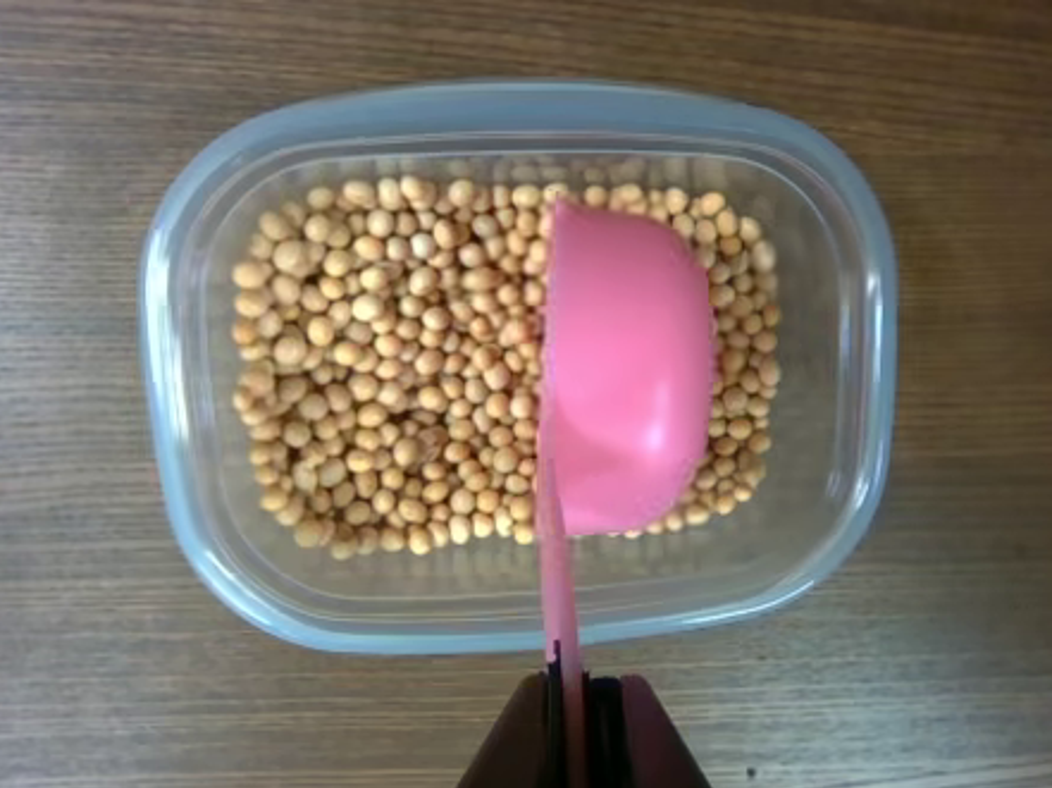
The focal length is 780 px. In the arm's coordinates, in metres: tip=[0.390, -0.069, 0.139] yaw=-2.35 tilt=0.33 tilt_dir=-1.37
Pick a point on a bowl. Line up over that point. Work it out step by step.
Bowl: at (447, 600)
Where the gripper would land: (504, 487)
Error right in the image ≈ -0.016 m
Error up in the image ≈ -0.019 m
Image right, in the arm's axes = (cos(yaw), sin(yaw)) = (cos(-2.35), sin(-2.35)) = (-0.703, -0.711)
Image up, in the arm's axes = (-sin(yaw), cos(yaw)) = (0.711, -0.703)
Move = error right * image right + error up * image up = -0.016 * (-0.703, -0.711) + (-0.019) * (0.711, -0.703) = (-0.002, 0.025) m
Target = tip + move = (0.390, -0.069) + (-0.002, 0.025) = (0.388, -0.044) m
Length of the move = sqrt((-0.002)^2 + 0.025^2) = 0.025 m
Lined up already (within 0.02 m)? 0.025 >= 0.02, so no
